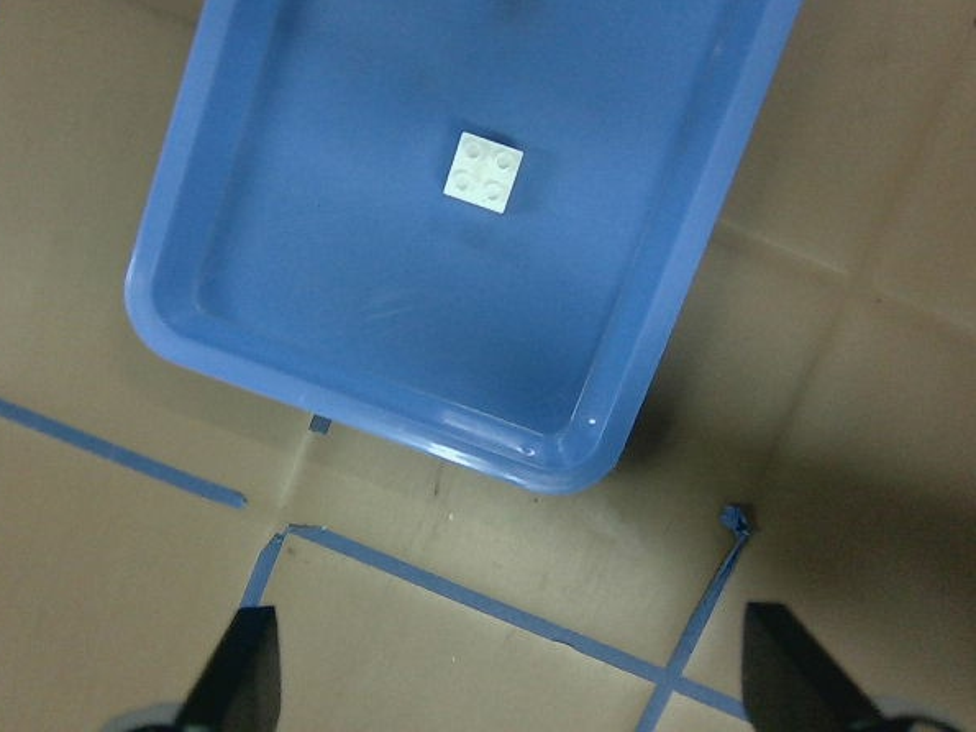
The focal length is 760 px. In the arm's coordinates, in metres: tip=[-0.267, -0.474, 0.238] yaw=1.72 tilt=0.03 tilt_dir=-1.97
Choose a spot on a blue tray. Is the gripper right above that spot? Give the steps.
Blue tray: at (310, 271)
Where the gripper would land: (493, 399)
Error right in the picture ≈ -0.097 m
Error up in the picture ≈ 0.071 m
Picture right, in the arm's axes = (cos(yaw), sin(yaw)) = (cos(1.72), sin(1.72)) = (-0.149, 0.989)
Picture up, in the arm's axes = (-sin(yaw), cos(yaw)) = (-0.989, -0.149)
Move = error right · picture right + error up · picture up = -0.097 · (-0.149, 0.989) + 0.071 · (-0.989, -0.149) = (-0.056, -0.107) m
Goal = tip + move = (-0.267, -0.474) + (-0.056, -0.107) = (-0.323, -0.581) m
Length of the move = √((-0.056)² + (-0.107)²) = 0.121 m
Lined up (within 0.02 m)? 0.121 ≥ 0.02, so no
